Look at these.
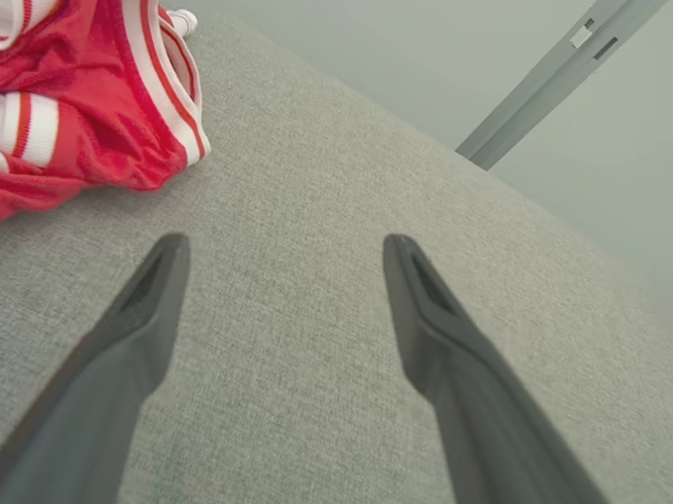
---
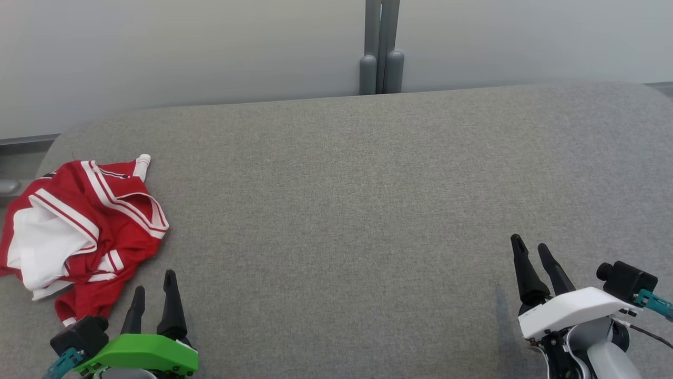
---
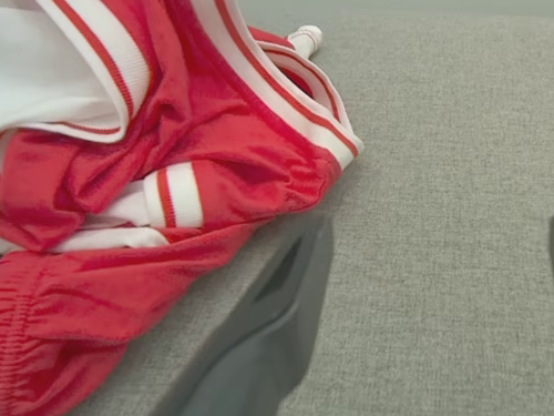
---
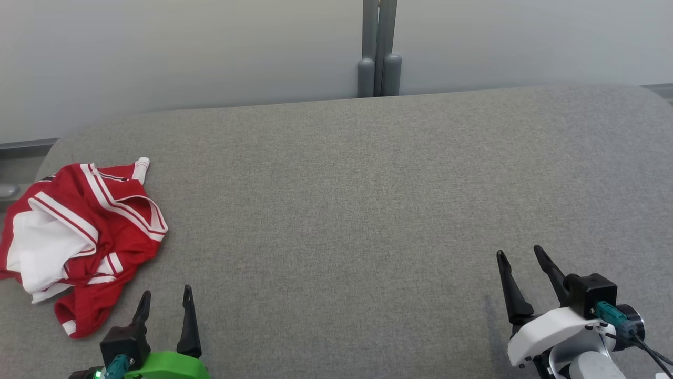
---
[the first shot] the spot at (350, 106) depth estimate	40 centimetres
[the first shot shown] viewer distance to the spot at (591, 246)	50 centimetres
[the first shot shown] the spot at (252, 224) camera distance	24 centimetres
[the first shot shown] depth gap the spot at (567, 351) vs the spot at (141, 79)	12 centimetres
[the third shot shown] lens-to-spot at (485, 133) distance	26 centimetres
